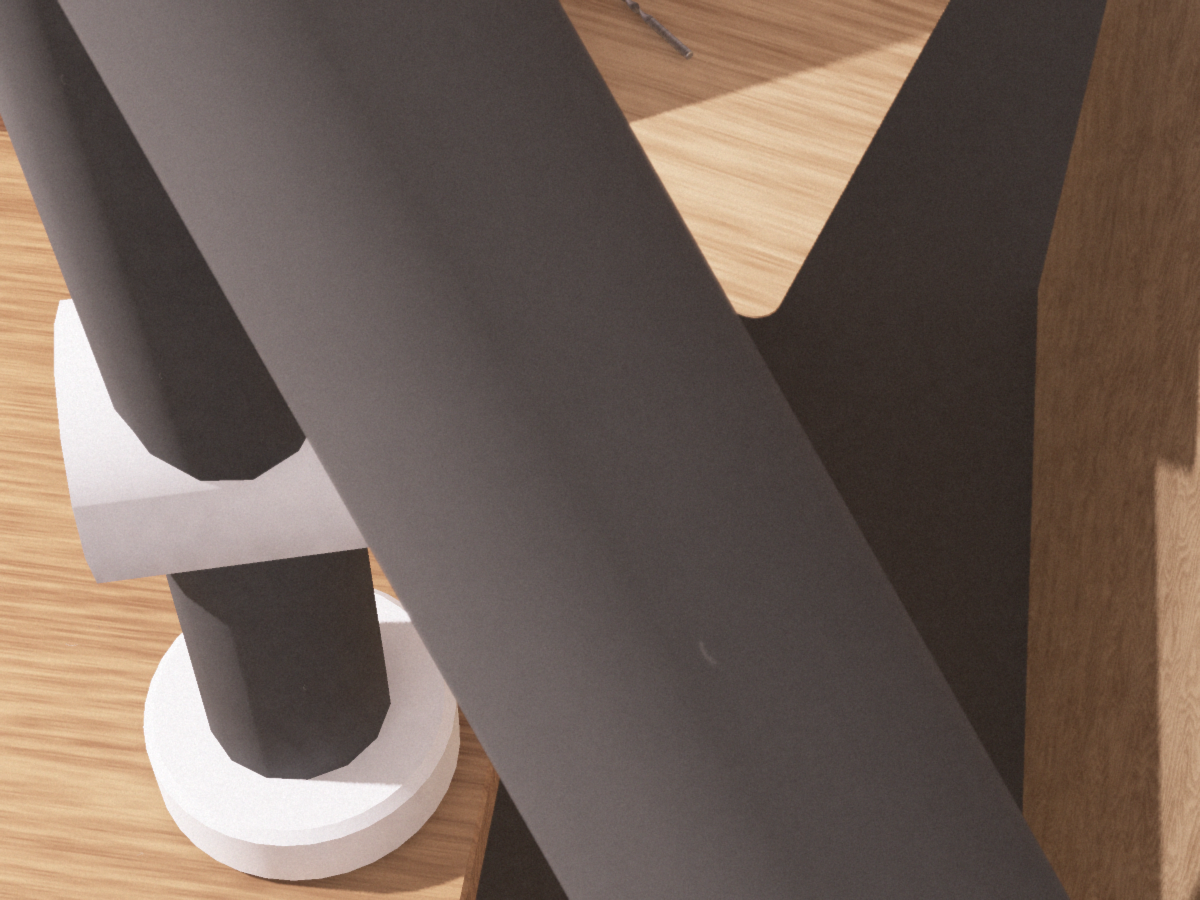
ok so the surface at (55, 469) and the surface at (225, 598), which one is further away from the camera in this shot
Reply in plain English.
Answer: The surface at (55, 469) is more distant.
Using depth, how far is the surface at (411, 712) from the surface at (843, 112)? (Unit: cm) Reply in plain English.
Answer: I get 40.6 centimetres.
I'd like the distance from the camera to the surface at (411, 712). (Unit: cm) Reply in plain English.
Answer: It's about 78.3 centimetres away.
